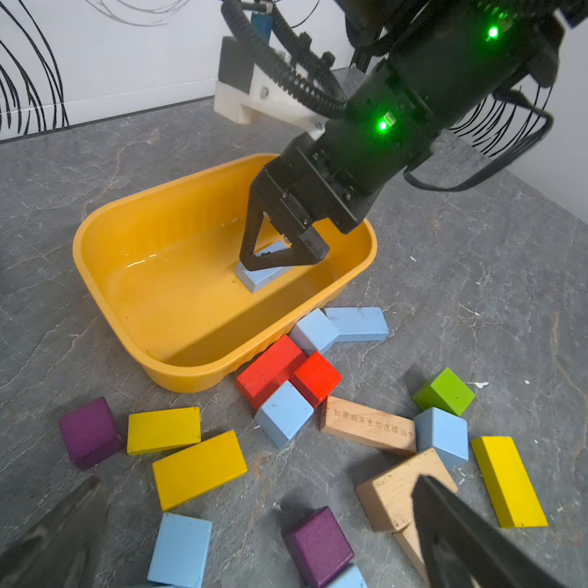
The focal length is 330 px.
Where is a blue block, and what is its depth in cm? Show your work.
Location: (285, 411)
Endpoints: (266, 433), (302, 396)
Apparent size = √((302 - 266)² + (433 - 396)²) = 52 px
Actual size ≈ 3.7 cm
Depth = focal length × actual size / apparent size = 330 × 3.7 / 52 = 23.5 cm
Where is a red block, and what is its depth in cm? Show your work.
Location: (282, 358)
Endpoints: (244, 396), (296, 345)
Apparent size = √((296 - 244)² + (396 - 345)²) = 73 px
Actual size ≈ 6.1 cm
Depth = focal length × actual size / apparent size = 330 × 6.1 / 73 = 27.6 cm
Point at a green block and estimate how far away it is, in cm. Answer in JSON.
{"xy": [446, 393], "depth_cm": 27.3}
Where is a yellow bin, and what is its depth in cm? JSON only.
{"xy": [155, 248], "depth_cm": 32.5}
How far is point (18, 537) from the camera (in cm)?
19.9
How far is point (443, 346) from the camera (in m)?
0.338
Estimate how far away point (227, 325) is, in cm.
30.0
